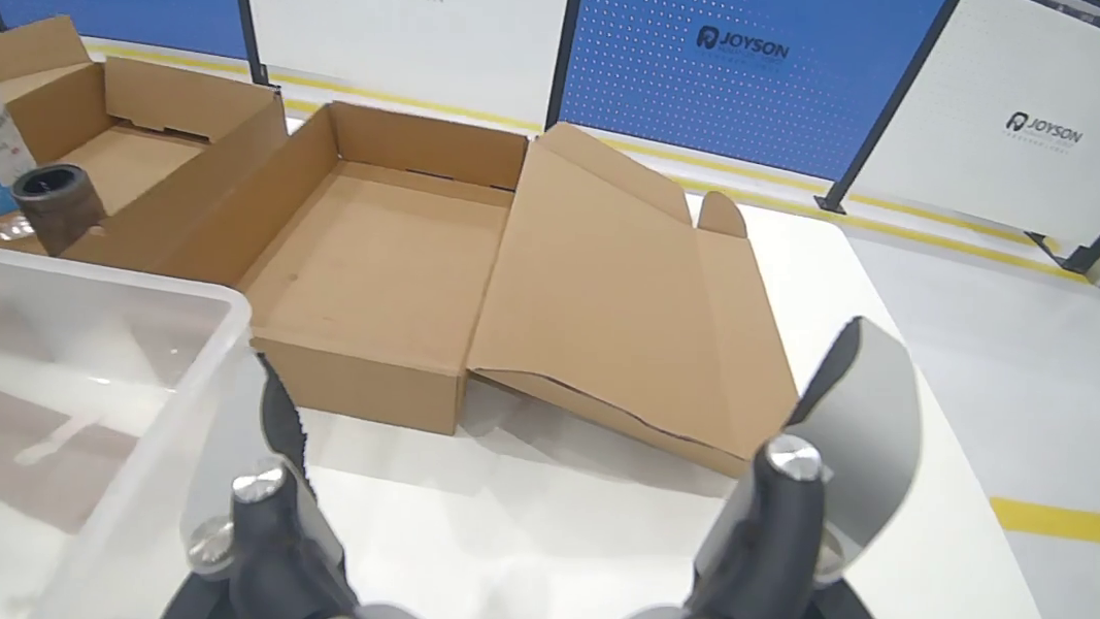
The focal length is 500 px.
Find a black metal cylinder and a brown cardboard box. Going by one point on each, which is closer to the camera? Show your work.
Black metal cylinder: pixel (58, 197), depth ~ 33.5 cm
Brown cardboard box: pixel (401, 257), depth ~ 44.6 cm
Depths: 33.5 < 44.6
Closer: black metal cylinder
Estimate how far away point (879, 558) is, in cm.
31.2
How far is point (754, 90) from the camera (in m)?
2.15
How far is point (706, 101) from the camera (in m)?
2.22
